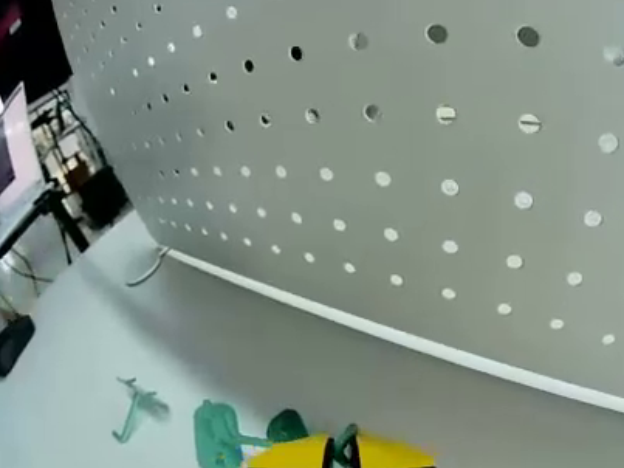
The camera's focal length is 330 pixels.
From the look of it, the point at (273, 107) is 13.0cm from the camera.
From where the picture was taken, the point at (482, 194) is about 9.8cm away.
The point at (90, 293) lies at a distance from the point at (240, 417) of about 28.7cm.
The distance between the lens and the point at (240, 417) is 15.9cm.
